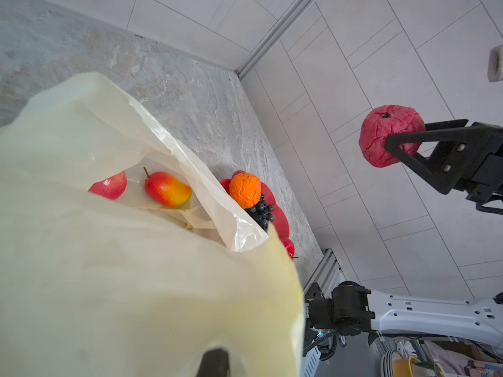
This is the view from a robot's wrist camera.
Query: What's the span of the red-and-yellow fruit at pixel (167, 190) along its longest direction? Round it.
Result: Approximately 8 cm.
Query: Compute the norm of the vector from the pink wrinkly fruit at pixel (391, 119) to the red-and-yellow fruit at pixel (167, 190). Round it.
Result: Approximately 34 cm.
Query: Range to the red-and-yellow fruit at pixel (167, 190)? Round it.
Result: Approximately 36 cm.
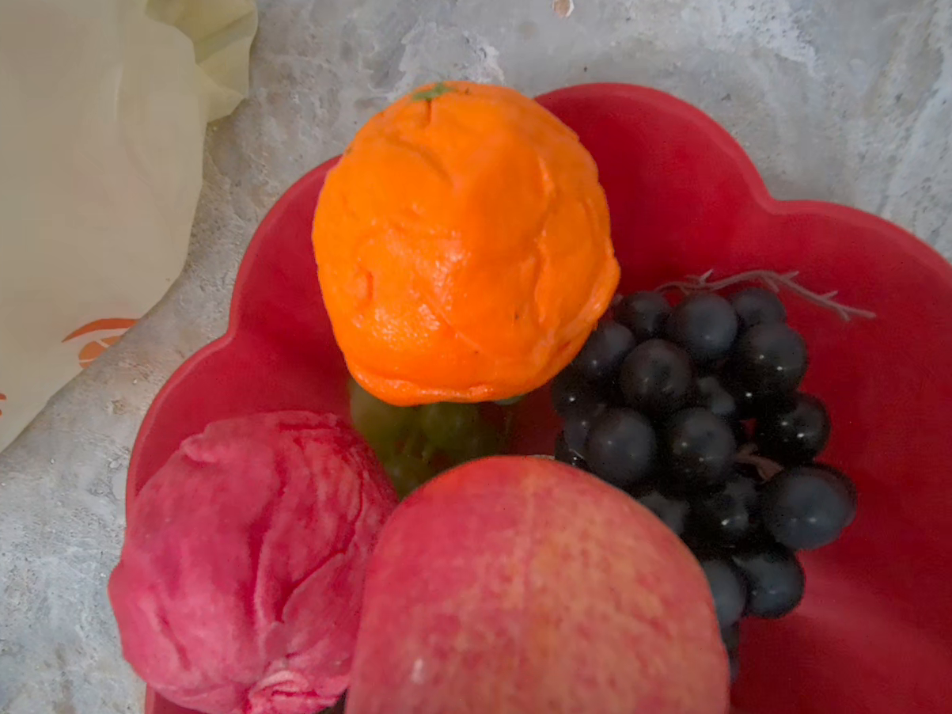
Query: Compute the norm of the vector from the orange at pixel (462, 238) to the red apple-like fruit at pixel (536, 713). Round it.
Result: Approximately 8 cm.
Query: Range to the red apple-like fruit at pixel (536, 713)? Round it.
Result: Approximately 7 cm.
